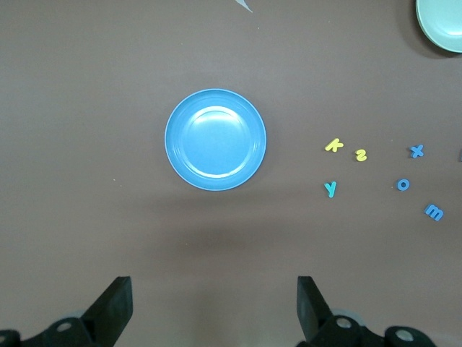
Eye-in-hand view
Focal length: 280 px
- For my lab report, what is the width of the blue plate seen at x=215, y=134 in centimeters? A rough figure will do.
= 20
